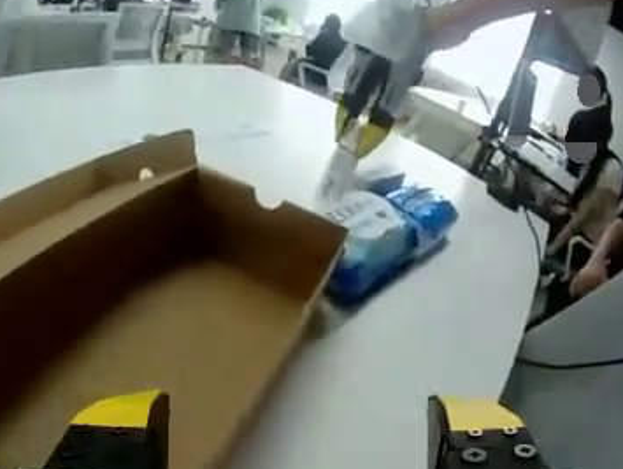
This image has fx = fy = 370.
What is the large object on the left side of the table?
It is an open, empty brown cardboard box.

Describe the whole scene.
An open cardboard box sits on a white table beside a blue and white plastic package, with a black and yellow gripper reaching down near the package. Two more black and yellow gripper fingers show at the bottom edge of the picture. Behind the table is a bright office-like room with chairs and several people.

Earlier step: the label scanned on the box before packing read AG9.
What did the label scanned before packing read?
AG9

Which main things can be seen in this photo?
Cardboard box, blue and white package, white table, robot grippers, chairs, people

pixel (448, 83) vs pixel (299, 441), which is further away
Pixel (448, 83).

